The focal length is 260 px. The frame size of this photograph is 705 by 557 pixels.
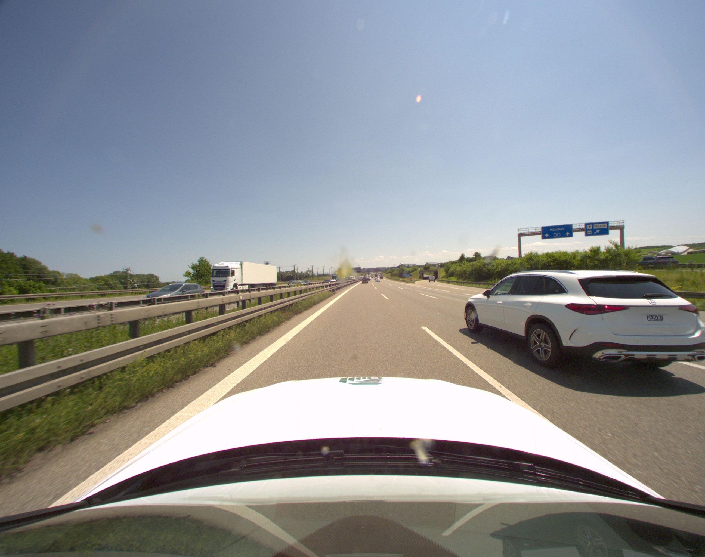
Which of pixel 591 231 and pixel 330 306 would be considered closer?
pixel 330 306

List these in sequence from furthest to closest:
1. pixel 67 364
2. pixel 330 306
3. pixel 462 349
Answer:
pixel 330 306, pixel 462 349, pixel 67 364

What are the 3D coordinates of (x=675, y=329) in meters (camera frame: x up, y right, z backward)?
(-0.54, 3.27, -2.71)

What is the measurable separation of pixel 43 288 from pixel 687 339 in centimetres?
4230

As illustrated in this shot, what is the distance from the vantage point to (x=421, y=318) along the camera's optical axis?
9.89m

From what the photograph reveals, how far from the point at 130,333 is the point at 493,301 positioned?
7.41 metres

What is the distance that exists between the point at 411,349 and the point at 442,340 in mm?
1185

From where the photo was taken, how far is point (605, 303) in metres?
3.43

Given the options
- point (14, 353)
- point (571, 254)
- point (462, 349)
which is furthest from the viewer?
point (571, 254)

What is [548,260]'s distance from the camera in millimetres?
30041

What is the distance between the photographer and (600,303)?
349 cm

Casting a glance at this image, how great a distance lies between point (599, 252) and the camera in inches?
1004

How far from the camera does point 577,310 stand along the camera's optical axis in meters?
3.76

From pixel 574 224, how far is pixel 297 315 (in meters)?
60.0

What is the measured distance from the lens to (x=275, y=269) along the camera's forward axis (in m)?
47.0

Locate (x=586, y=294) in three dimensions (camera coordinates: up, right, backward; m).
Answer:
(-0.25, 3.24, -3.74)

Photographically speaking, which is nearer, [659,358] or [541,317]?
[659,358]

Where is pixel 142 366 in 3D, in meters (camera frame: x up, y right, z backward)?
(-1.17, -2.83, -3.47)

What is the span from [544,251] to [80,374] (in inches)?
1522

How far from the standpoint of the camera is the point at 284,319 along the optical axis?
9.36 meters

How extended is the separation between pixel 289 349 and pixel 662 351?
5.62m

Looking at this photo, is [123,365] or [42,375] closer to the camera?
[42,375]

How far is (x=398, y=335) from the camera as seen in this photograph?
704 centimetres
